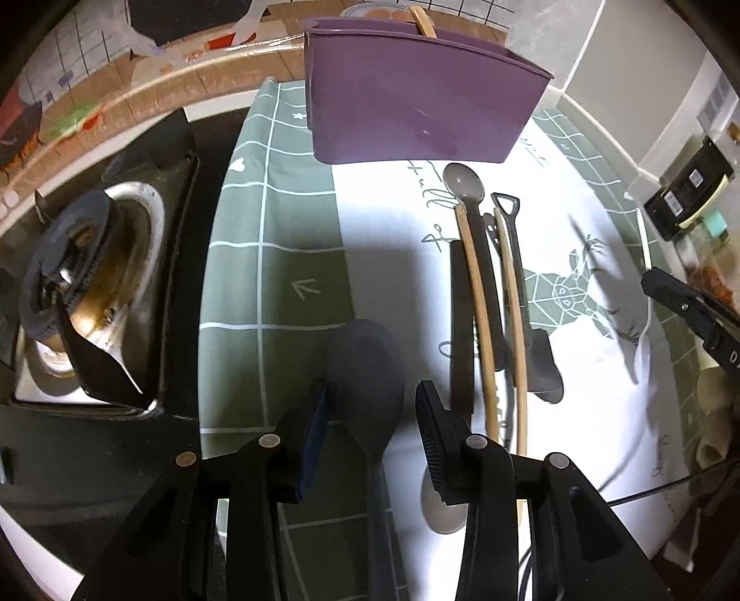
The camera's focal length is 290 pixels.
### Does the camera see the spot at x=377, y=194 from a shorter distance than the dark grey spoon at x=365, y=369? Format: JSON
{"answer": false}

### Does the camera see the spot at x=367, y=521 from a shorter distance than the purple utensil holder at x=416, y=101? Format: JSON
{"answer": true}

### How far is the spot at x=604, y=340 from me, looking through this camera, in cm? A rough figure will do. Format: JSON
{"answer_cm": 16}

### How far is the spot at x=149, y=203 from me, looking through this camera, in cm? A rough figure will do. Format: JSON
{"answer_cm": 15}

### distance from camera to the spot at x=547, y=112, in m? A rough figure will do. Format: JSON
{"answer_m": 0.31}

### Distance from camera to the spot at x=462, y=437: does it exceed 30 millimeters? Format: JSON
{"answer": true}

